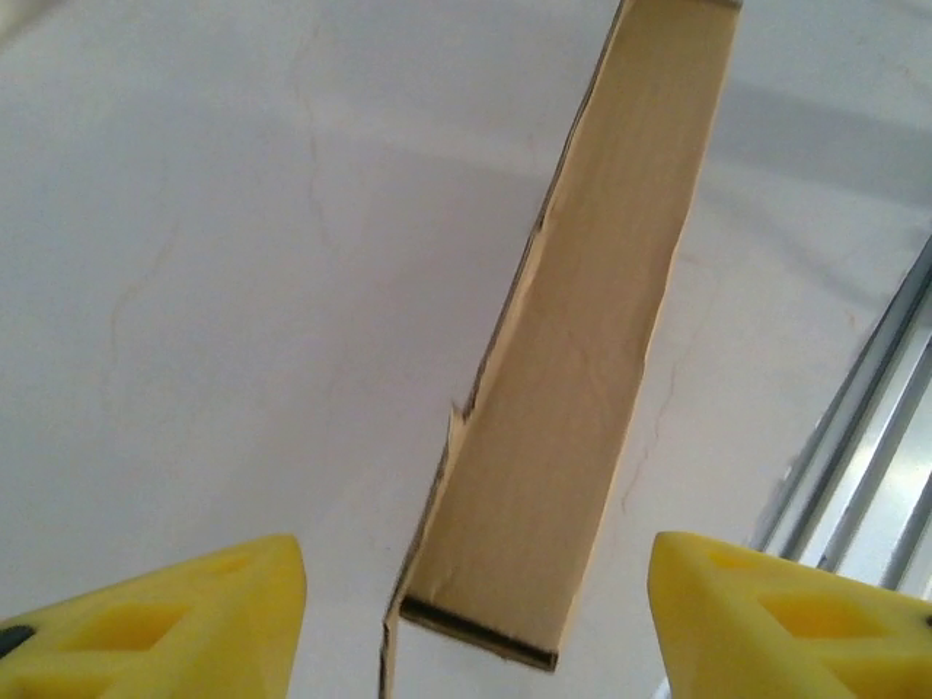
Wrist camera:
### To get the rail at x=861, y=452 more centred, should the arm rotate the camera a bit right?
Yes

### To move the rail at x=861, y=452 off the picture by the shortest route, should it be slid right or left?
Right

